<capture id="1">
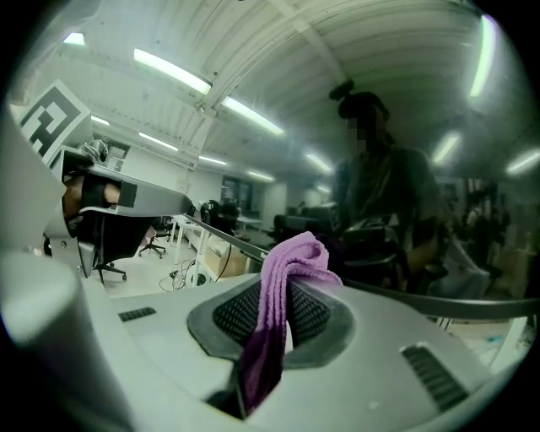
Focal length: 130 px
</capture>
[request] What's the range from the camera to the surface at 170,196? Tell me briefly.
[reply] The surface at 170,196 sits about 0.4 feet away.
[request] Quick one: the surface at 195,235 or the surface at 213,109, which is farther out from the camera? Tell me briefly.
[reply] The surface at 195,235 lies farther out.
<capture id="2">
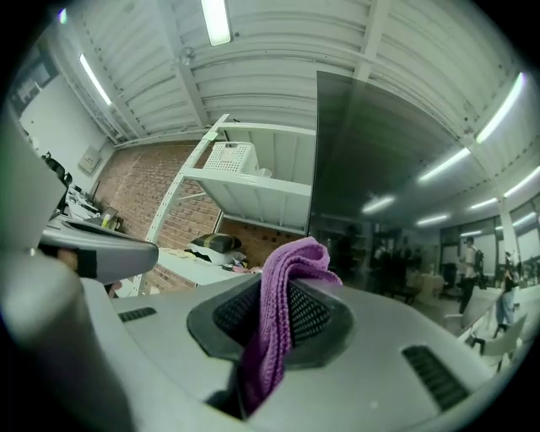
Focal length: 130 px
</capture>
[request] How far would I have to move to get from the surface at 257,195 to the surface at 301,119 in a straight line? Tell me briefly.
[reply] I get 4.8 feet.
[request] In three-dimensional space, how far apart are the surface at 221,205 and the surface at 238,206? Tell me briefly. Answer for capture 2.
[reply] Looks like 0.6 feet.
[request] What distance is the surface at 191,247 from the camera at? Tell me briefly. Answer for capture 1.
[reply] The surface at 191,247 sits about 10.2 feet away.
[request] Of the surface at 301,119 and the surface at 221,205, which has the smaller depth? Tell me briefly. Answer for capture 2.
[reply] That's the surface at 221,205.
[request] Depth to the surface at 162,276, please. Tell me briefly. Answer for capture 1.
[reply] It's roughly 4.7 feet from the lens.
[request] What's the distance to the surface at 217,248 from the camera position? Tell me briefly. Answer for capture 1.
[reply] 2.8 feet.
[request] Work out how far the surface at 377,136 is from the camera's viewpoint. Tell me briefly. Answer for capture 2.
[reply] 0.5 feet from the camera.
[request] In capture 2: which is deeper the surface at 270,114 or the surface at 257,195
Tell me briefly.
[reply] The surface at 270,114.
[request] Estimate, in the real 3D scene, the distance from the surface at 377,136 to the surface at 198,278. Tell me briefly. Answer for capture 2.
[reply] Around 2.0 feet, point to point.
